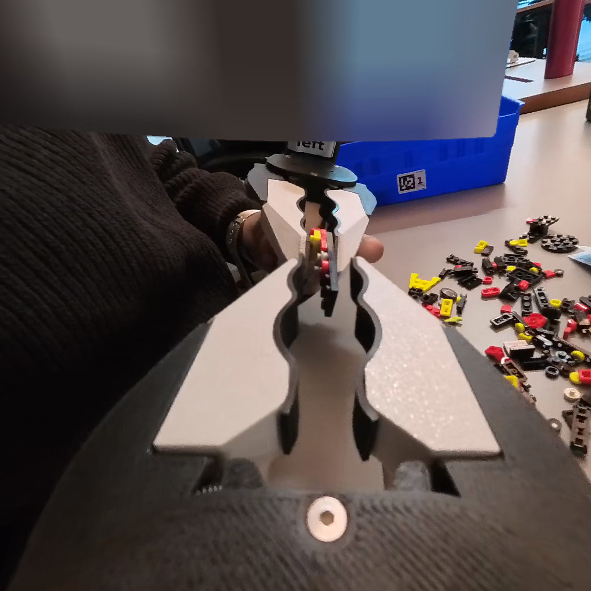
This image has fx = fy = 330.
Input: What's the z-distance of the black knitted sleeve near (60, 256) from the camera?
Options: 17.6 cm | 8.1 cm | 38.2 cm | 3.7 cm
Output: 17.6 cm
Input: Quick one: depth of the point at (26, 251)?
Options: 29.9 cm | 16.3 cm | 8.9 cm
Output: 16.3 cm
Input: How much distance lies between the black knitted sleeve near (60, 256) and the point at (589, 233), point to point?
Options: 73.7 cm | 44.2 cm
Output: 44.2 cm
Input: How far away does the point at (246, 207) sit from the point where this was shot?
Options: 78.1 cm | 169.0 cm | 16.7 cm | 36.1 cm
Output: 36.1 cm
